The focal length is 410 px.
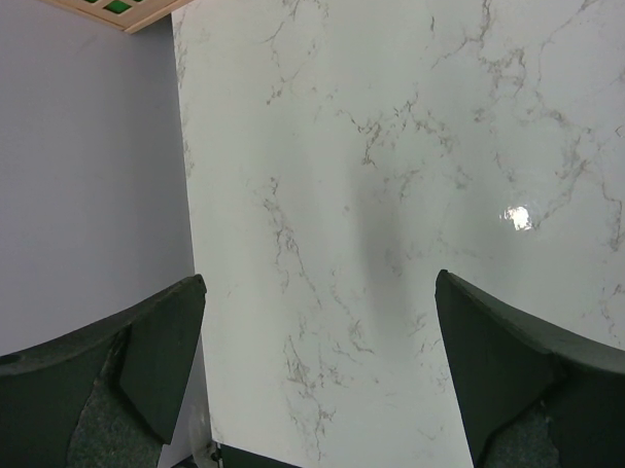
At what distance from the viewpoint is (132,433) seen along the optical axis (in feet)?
0.309

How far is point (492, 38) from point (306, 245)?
15.2cm

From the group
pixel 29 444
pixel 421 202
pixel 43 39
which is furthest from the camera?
pixel 43 39

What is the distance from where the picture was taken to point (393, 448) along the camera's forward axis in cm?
23.2

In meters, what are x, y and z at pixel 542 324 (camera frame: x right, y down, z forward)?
(0.054, 0.021, 0.093)

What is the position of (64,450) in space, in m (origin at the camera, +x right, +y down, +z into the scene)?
(-0.043, 0.038, 0.071)

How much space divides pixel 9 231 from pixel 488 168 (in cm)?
30.2

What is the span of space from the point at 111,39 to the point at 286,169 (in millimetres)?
211

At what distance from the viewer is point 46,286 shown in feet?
0.951

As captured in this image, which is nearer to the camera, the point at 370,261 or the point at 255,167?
the point at 370,261

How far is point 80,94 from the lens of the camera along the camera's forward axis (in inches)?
12.56

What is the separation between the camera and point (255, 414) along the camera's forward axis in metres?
0.294

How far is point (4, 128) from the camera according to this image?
0.277 metres

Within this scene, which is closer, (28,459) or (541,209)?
(28,459)

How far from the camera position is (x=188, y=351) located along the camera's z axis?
0.431 ft

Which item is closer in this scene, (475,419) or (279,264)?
(475,419)

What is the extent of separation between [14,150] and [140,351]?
0.851ft

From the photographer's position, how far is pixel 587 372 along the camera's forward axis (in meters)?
0.063

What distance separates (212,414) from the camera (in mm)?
321

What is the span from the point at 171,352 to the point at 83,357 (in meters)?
0.042

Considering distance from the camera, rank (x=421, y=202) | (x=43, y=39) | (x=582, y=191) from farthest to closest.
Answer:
(x=43, y=39) > (x=421, y=202) > (x=582, y=191)

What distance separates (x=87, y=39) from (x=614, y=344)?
40.4 centimetres

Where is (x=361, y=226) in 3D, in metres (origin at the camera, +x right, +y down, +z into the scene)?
(0.029, -0.004, 0.235)
